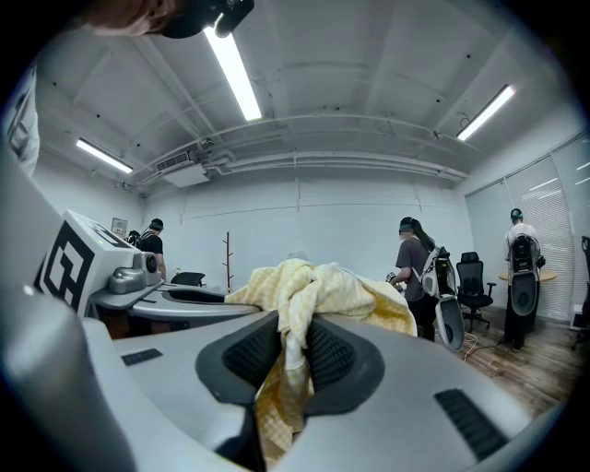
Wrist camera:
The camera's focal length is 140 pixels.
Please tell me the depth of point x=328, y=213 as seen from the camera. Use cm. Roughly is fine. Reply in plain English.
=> Point x=328, y=213 is at a depth of 229 centimeters.
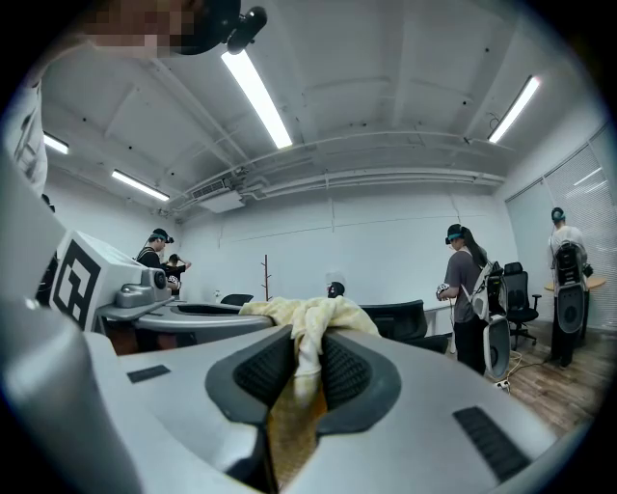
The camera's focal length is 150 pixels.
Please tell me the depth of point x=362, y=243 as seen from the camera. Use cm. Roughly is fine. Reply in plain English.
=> Point x=362, y=243 is at a depth of 230 centimeters.
